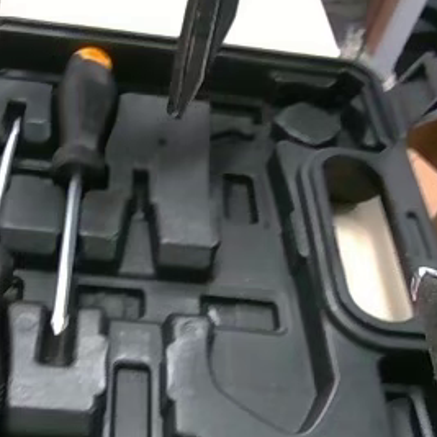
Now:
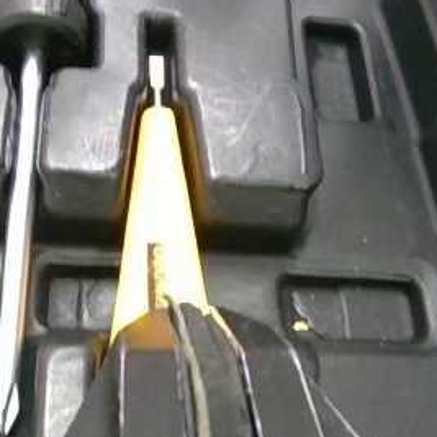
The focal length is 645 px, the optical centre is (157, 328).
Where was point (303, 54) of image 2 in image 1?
[221, 189]
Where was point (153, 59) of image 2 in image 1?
[136, 188]
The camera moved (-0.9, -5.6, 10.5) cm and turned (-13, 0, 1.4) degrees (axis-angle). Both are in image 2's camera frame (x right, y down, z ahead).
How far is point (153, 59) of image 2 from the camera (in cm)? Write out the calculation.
Same point in image 1: (136, 188)
Lens distortion: small
Corrected for the turn = (136, 188) rotated by (13, 0, -1.4) degrees = (129, 24)
Shift in y = 24 - 59 = -35 px
Pixels from centre = 24 - 328 = -304 px
Depth = (focal length × move down - pixels from centre × move ahead) / shift = (645 × (-5.6) - (-304) × 10.5) / (-35) = (-3612 - (-3192)) / (-35) = -420 / (-35) = 12.0 cm
